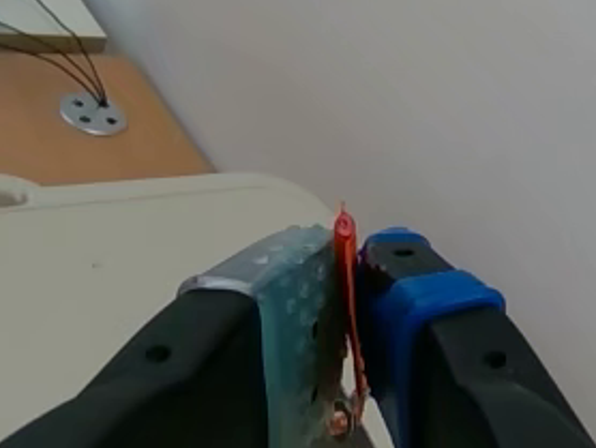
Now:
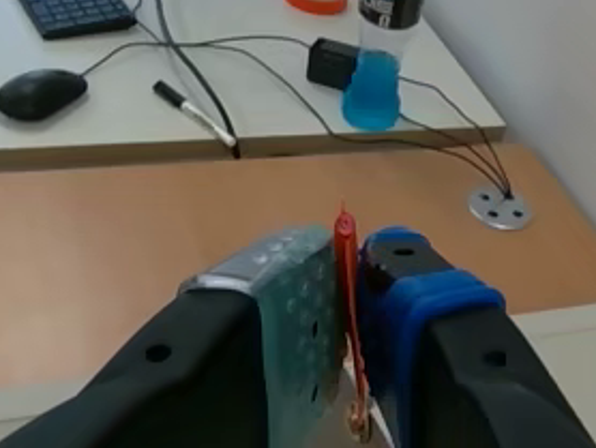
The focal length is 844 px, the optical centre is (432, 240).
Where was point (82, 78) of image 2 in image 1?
out of view
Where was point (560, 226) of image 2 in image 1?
[153, 134]
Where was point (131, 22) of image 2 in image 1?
out of view
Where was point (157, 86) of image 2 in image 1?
out of view
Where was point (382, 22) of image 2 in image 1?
out of view
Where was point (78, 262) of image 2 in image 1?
out of view
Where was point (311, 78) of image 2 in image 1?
out of view
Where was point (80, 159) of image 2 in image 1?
out of view
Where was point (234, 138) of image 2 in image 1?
out of view
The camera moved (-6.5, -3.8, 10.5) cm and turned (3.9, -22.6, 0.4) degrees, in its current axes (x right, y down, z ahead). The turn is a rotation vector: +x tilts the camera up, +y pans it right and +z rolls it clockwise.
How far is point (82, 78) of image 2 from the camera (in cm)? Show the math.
Match in image 1: out of view, so can't triangulate
Depth by eye ≈ 91.2 cm
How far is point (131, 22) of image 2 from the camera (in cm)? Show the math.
Match in image 1: out of view, so can't triangulate
Depth by eye ≈ 103.1 cm
